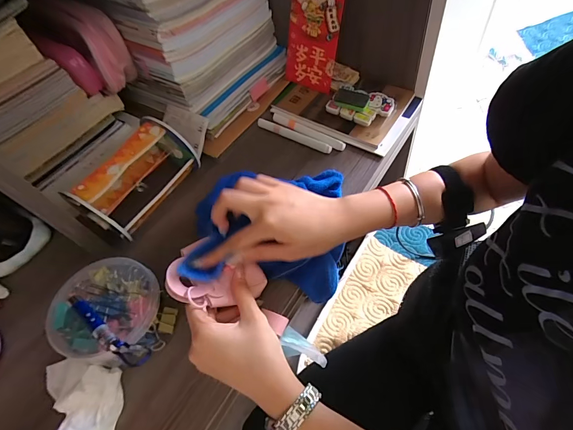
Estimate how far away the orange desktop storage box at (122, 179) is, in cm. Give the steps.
Opposite edges: (174, 129), (91, 221)
Real size ≈ 15.3 cm
Size in pixels = sqrt((174 - 91)^2 + (221 - 129)^2) = 124 px
Focal length ≈ 330 px
Depth = focal length * real size / size in pixels = 330 * 15.3 / 124 = 40.7 cm
